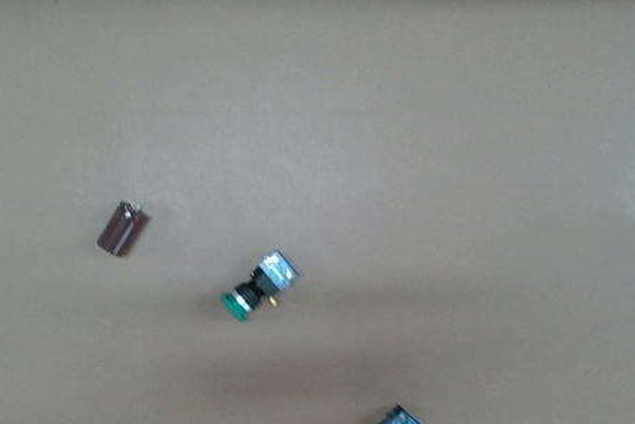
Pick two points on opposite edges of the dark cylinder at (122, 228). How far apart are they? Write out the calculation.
Real span ≈ 5.5 cm
Edges: (109, 252), (137, 205)
Span in the image = √((137 − 109)² + (252 − 205)²) = 55 px
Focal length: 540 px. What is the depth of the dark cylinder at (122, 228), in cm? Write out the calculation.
Depth = focal length × real span ÷ span in the image = 540 × 5.5 ÷ 55 = 54.0 cm
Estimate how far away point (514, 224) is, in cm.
57.9
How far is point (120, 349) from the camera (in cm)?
58.5
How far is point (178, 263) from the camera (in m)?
0.574
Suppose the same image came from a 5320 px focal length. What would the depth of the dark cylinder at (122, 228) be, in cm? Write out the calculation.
Depth = focal length × real span ÷ span in the image = 5320 × 5.5 ÷ 55 = 532.0 cm
